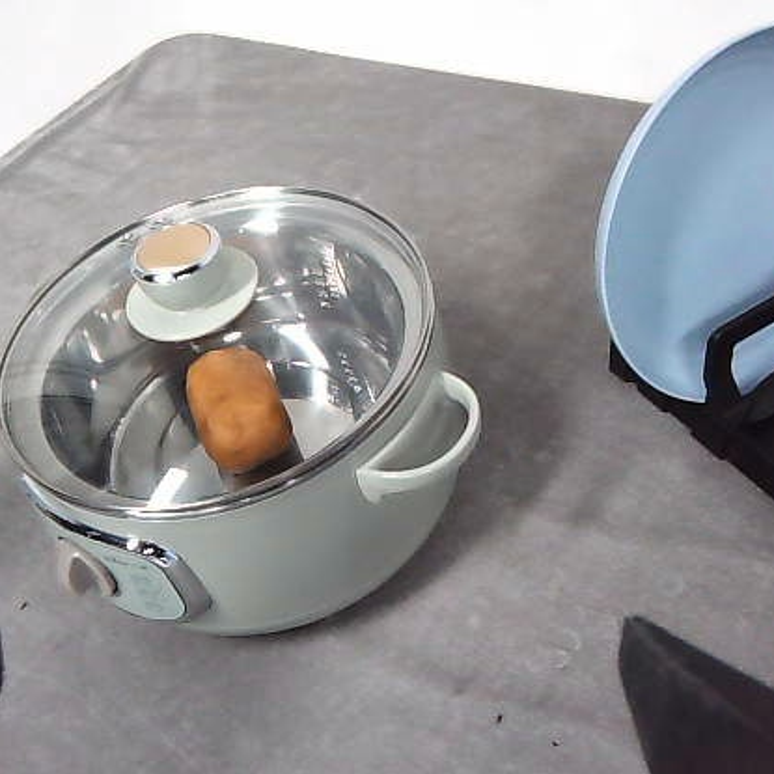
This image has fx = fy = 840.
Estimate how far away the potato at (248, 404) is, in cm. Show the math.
True size ~ 5.1 cm
Edge pixels: (195, 424), (279, 393)
Apparent size = sqrt((279 - 195)**2 + (424 - 393)**2) = 90 px
Distance = focal length * true size / apparent size = 840 * 5.1 / 90 = 47.6 cm
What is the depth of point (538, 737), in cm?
41.0
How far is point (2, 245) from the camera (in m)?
0.806
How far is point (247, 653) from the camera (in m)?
0.477
